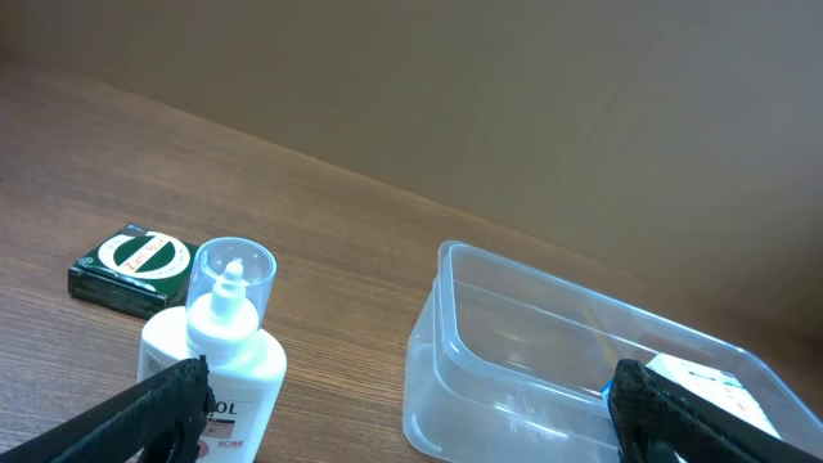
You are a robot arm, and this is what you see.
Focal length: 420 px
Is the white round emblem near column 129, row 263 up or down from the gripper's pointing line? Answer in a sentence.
Shift down.
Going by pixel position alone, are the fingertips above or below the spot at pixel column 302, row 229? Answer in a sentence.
In the photo, the fingertips are below the spot at pixel column 302, row 229.
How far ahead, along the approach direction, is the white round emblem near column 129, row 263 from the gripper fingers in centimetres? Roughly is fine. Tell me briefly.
Estimated 17 centimeters.
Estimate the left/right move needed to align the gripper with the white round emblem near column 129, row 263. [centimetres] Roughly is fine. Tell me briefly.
Around 19 centimeters left.
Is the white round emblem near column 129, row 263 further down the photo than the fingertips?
No.
